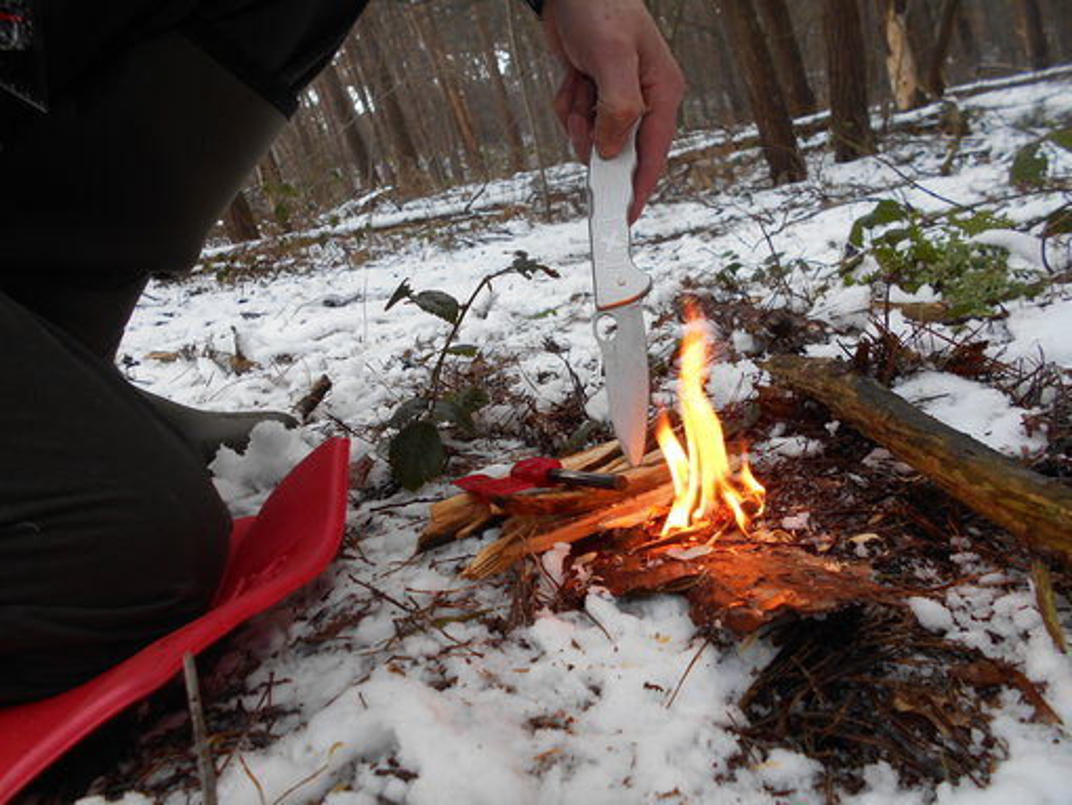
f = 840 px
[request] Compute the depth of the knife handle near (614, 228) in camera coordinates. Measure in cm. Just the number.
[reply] 49.8
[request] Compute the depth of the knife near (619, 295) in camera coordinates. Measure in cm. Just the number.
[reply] 49.3
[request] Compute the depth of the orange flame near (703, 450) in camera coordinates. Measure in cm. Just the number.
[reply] 50.7
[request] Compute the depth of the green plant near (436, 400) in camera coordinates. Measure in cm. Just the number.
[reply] 63.0
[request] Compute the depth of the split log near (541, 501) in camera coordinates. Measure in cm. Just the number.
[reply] 51.2
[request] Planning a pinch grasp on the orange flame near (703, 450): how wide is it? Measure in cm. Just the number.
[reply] 4.8
